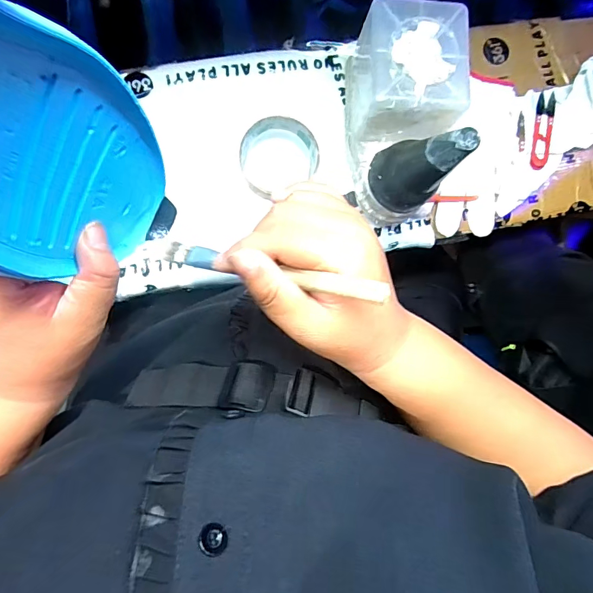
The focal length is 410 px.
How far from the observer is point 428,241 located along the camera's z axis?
0.500 m

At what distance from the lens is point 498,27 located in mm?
522

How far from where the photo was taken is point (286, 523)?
18.1 centimetres

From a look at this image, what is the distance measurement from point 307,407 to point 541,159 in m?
0.441

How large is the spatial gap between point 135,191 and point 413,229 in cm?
34.1

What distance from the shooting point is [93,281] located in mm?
221

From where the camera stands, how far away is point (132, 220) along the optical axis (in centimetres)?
25.9

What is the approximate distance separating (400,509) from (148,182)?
22.6cm

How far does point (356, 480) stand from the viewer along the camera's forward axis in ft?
0.640

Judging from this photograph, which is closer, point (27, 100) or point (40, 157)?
point (27, 100)

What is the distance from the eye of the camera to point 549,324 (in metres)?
0.630

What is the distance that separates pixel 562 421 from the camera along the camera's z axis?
0.990ft

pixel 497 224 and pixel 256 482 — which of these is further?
pixel 497 224

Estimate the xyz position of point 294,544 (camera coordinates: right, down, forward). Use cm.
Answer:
(-0.1, 10.6, 17.7)

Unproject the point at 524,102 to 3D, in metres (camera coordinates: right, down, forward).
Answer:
(0.280, -0.237, 0.508)

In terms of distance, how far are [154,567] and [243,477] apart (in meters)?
0.047

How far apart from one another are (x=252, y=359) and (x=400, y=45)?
0.319 metres

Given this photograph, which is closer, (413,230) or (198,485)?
(198,485)

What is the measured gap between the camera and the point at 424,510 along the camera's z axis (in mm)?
183

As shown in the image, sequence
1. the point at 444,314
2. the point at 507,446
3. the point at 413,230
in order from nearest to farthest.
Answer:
the point at 507,446
the point at 413,230
the point at 444,314

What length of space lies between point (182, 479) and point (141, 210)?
0.165m

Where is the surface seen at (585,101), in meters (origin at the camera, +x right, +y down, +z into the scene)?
(0.343, -0.232, 0.494)

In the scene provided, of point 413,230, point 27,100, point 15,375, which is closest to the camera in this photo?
point 27,100
